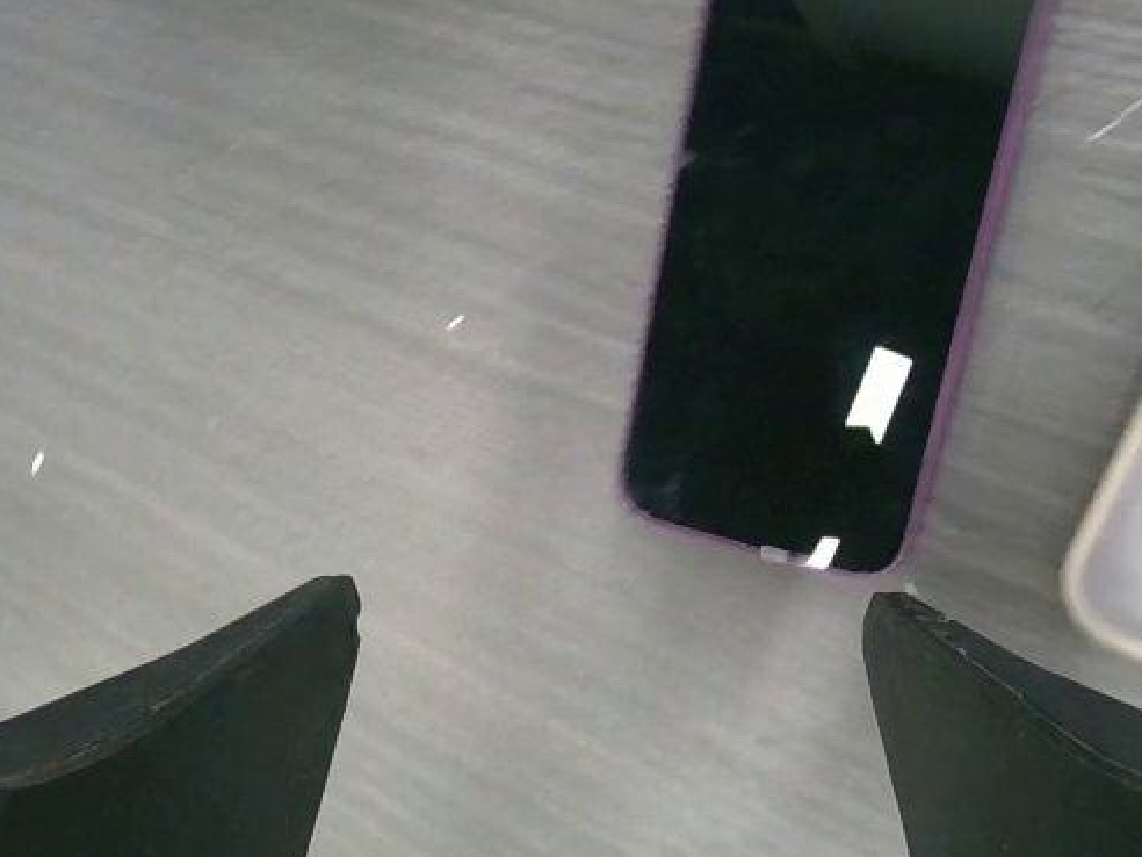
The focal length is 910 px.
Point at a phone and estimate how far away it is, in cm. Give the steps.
Location: (864, 70)
Edges: (674, 197), (982, 266)
Size in pixels = √((982 - 674)² + (266 - 197)²) = 316 px
True size ≈ 7.1 cm
Distance from the camera = focal length · true size / size in pixels = 910 · 7.1 / 316 = 20.4 cm
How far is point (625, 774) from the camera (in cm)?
23.5
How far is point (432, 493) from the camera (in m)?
0.249
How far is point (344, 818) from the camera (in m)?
0.271
